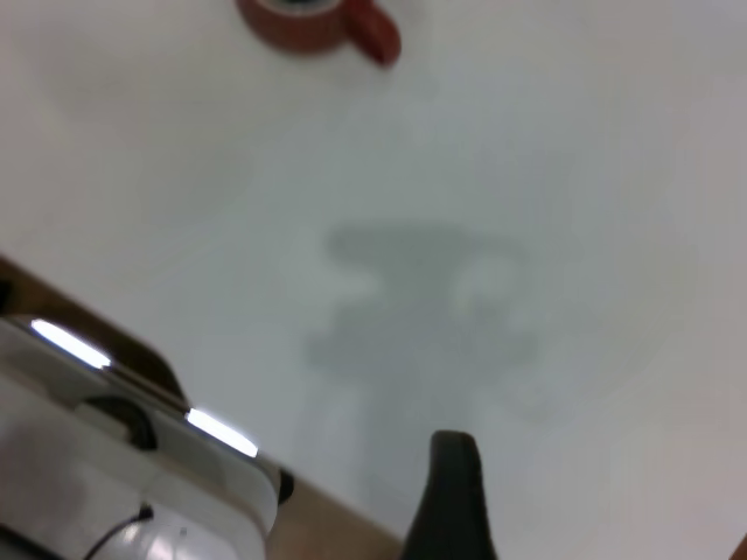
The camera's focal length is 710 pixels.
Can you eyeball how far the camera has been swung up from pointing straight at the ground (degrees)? approximately 4 deg
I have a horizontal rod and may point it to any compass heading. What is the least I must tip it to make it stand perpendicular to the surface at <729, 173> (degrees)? approximately 90 deg
